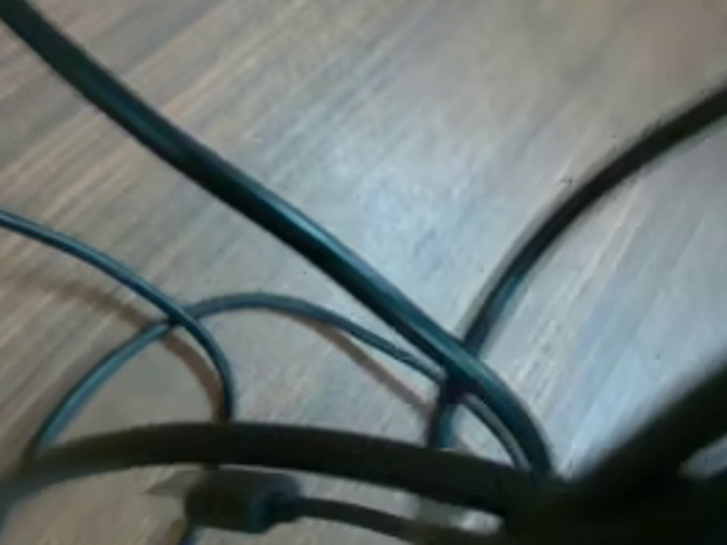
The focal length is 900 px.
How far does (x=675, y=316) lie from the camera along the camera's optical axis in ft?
1.055

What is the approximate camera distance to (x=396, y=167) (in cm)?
28.3

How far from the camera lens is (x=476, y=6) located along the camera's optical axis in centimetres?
32.9

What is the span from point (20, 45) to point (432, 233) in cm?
12.7

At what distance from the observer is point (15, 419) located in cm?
20.3

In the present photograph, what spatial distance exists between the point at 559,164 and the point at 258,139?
116 millimetres

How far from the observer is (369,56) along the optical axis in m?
0.295

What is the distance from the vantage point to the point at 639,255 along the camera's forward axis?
32.3 centimetres

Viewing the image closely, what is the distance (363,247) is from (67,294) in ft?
0.284

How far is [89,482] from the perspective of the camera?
0.205 meters

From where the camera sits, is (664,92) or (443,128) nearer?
(443,128)

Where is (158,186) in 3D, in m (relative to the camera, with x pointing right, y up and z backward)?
(-0.054, 0.022, -0.241)

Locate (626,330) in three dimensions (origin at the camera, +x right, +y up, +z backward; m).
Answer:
(0.091, -0.020, -0.306)

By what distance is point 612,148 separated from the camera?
0.338 meters

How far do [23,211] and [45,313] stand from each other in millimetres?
26

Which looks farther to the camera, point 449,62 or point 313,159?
point 449,62

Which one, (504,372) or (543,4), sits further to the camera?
(543,4)
